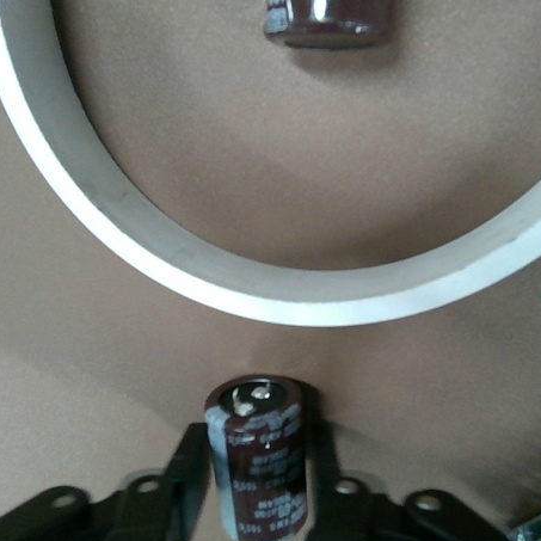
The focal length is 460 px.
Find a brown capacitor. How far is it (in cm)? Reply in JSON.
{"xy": [324, 24], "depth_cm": 9.3}
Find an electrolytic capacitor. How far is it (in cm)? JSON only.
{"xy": [254, 423], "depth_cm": 13.4}
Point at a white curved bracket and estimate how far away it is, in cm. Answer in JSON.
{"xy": [16, 30], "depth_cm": 11.4}
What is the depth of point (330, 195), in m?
0.13
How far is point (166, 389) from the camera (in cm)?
16.7
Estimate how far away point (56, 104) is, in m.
0.12
